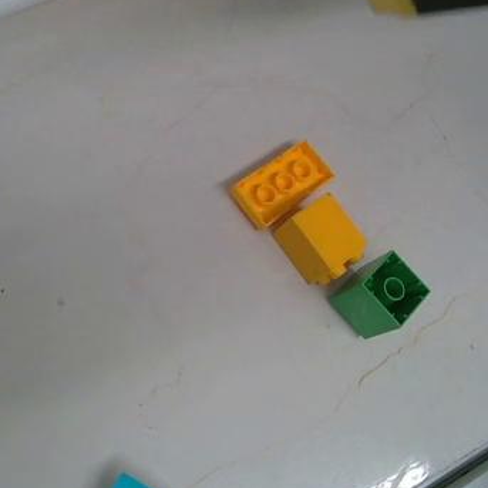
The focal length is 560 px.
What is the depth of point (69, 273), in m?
0.299
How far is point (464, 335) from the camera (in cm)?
35.5
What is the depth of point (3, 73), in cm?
33.1
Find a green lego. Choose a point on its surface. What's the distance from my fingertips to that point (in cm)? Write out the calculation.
Where the fingertips would meet: pixel (226, 418), depth ≈ 9.4 cm
Green lego: pixel (384, 292), depth ≈ 30.3 cm
Ahead = object depth - fingertip depth = 30.3 - 9.4 = 20.9 cm
Right of the fingertips ≈ 9.0 cm
Down from the fingertips ≈ 1.0 cm
Straight-line distance = sqrt(ahead^2 + right^2 + down^2) = sqrt(20.9^2 + 9.0^2 + 1.0^2) = 22.8 cm
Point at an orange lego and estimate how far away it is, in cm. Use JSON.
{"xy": [296, 174], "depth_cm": 34.5}
